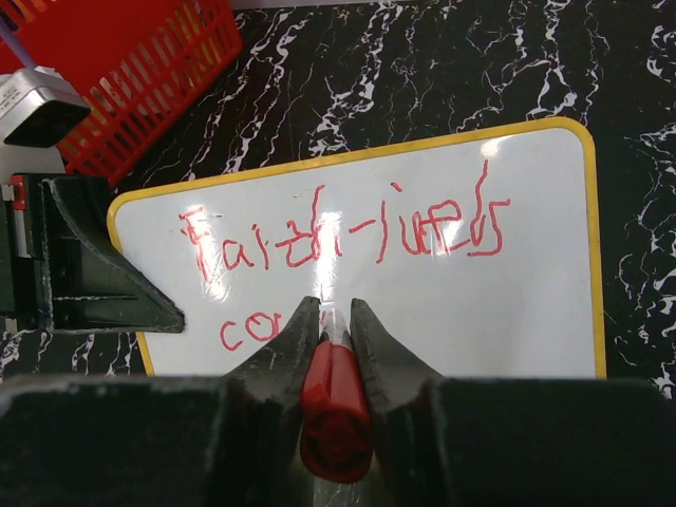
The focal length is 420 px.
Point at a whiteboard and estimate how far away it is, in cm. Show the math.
Position in the image: (463, 235)
Opposite edges: (140, 269), (598, 246)
Size in the image = √((598 - 140)² + (269 - 246)²) = 459 px
Physical size ≈ 28.7 cm
Depth = focal length × physical size / size in the image = 420 × 28.7 / 459 = 26.3 cm
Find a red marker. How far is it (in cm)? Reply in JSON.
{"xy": [336, 443], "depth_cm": 7.2}
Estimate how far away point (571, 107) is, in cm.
41.8
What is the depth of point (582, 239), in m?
0.235
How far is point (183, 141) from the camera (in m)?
0.535
